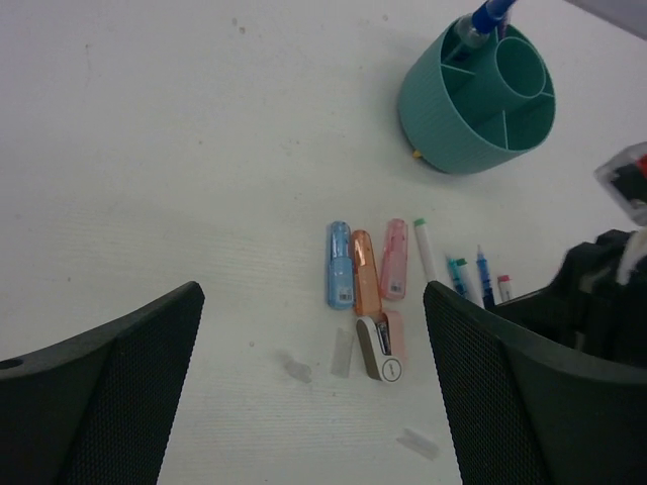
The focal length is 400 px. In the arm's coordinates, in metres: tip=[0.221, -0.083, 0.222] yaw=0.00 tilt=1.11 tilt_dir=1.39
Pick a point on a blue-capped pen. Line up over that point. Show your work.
Blue-capped pen: at (488, 297)
Where the gripper would land: (231, 327)
Offset right in the image ≈ 0.287 m
Offset up in the image ≈ 0.039 m
Image right, in the arm's axes = (cos(yaw), sin(yaw)) = (cos(0.00), sin(0.00)) = (1.000, 0.000)
Image up, in the arm's axes = (-sin(yaw), cos(yaw)) = (0.000, 1.000)
Move = offset right × image right + offset up × image up = 0.287 × (1.000, 0.000) + 0.039 × (0.000, 1.000) = (0.287, 0.039) m
Goal = tip + move = (0.221, -0.083) + (0.287, 0.039) = (0.508, -0.044) m
Distance to move = √(0.287² + 0.039²) = 0.290 m
Lined up to begin with (within 0.02 m)? 0.290 ≥ 0.02, so no
